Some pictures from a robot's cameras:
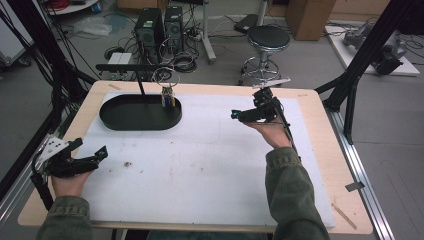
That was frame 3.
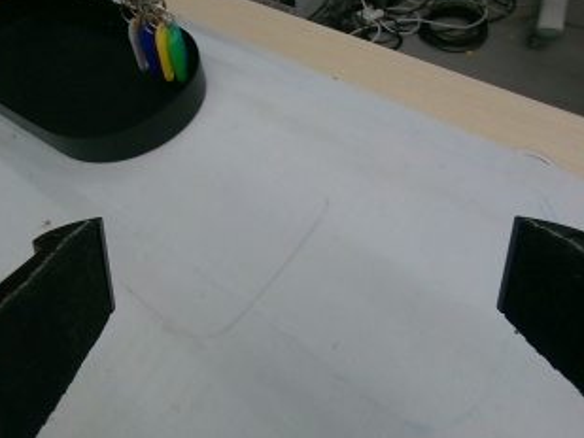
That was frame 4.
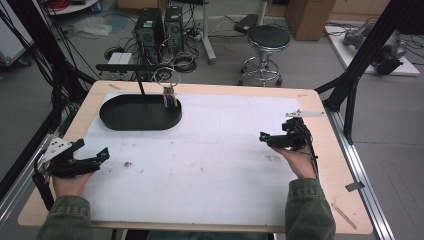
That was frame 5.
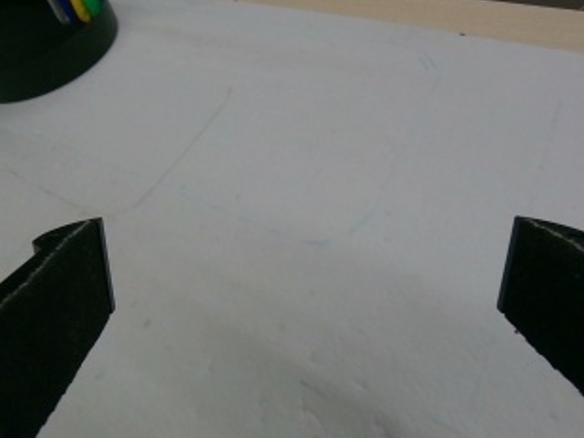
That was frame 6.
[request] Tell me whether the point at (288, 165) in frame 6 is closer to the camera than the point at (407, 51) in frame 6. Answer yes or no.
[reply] yes
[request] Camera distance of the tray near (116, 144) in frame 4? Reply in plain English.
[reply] The tray near (116, 144) in frame 4 sits 0.306 meters from the camera.
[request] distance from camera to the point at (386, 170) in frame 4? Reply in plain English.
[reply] The camera is separated from the point at (386, 170) in frame 4 by 0.300 meters.
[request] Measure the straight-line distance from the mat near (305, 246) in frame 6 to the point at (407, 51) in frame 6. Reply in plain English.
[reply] As the crow flies, the mat near (305, 246) in frame 6 to the point at (407, 51) in frame 6 is 0.173 meters.
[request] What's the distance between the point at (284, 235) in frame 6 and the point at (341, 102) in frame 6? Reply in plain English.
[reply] The distance of the point at (284, 235) in frame 6 from the point at (341, 102) in frame 6 is about 0.108 meters.
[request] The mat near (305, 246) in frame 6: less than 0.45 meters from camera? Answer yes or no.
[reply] yes
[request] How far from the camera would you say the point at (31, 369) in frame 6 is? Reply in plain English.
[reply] The estimated depth of the point at (31, 369) in frame 6 from the camera is 0.062 meters.
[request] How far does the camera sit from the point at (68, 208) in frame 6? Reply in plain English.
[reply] The range from the camera to the point at (68, 208) in frame 6 is 0.256 meters.
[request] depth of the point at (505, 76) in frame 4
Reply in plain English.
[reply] The point at (505, 76) in frame 4 appears at a camera distance of 1.290 meters.
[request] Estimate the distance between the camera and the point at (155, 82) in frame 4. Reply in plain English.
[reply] The camera is separated from the point at (155, 82) in frame 4 by 0.368 meters.
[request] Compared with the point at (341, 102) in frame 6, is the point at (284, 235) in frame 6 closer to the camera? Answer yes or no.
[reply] yes
